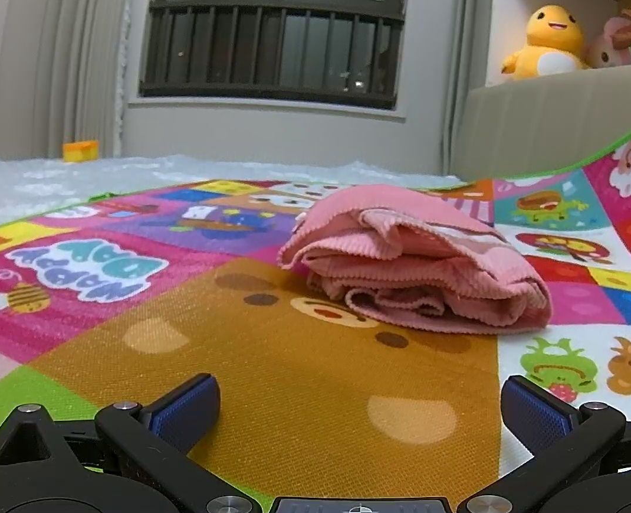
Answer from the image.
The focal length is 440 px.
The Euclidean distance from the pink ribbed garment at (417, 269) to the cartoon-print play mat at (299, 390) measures 11 centimeters.
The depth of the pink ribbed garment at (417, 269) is 24 centimeters.
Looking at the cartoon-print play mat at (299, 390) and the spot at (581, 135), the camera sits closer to the cartoon-print play mat at (299, 390).
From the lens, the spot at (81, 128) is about 200 centimeters away.
